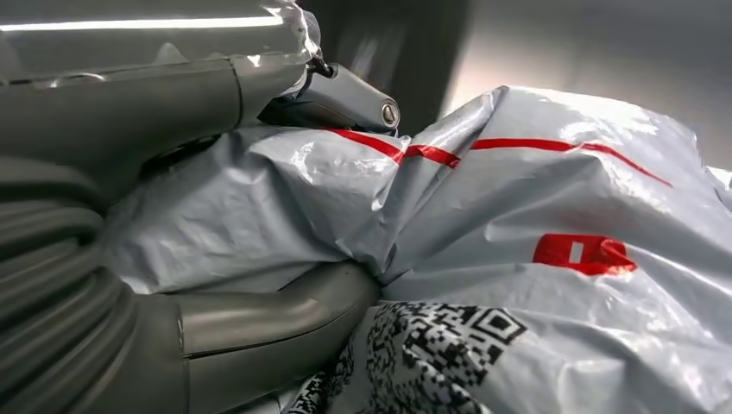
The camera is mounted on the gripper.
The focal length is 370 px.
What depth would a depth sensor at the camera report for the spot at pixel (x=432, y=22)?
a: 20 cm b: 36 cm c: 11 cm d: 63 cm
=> a: 20 cm
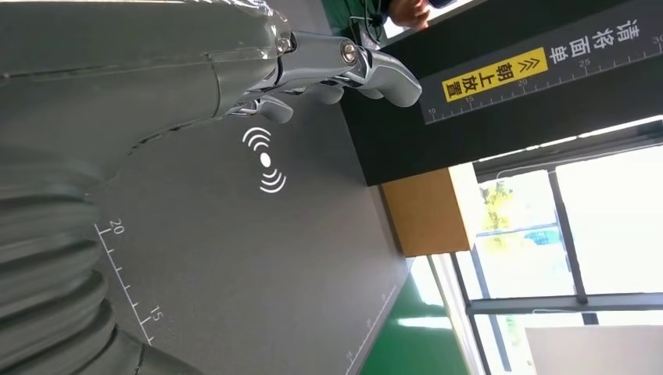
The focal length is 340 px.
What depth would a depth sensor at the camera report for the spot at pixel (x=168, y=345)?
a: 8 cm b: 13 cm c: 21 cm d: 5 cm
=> b: 13 cm
